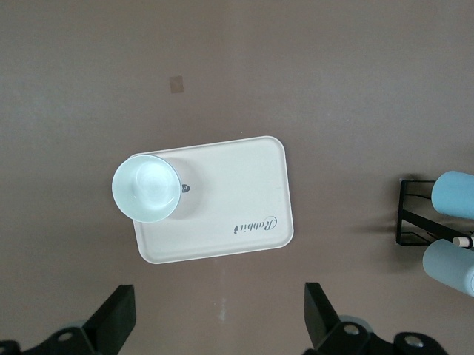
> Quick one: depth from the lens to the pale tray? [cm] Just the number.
55.9
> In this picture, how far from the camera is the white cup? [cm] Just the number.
53.8
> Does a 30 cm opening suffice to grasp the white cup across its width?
Yes.
